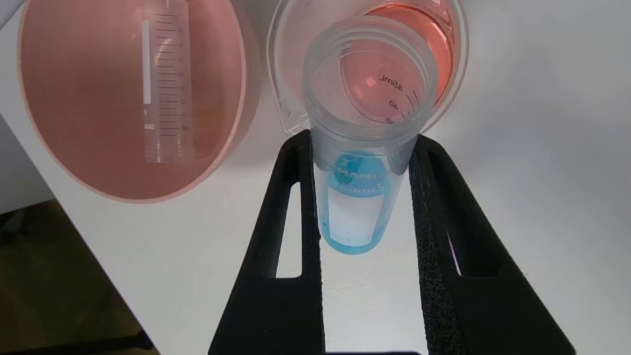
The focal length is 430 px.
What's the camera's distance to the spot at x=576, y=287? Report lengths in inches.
10.2 in
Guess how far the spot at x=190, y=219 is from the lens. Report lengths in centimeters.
33.5 cm
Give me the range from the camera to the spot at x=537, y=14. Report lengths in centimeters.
23.7 cm
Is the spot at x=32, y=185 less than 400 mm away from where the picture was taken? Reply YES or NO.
NO
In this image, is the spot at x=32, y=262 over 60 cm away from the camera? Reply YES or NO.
YES
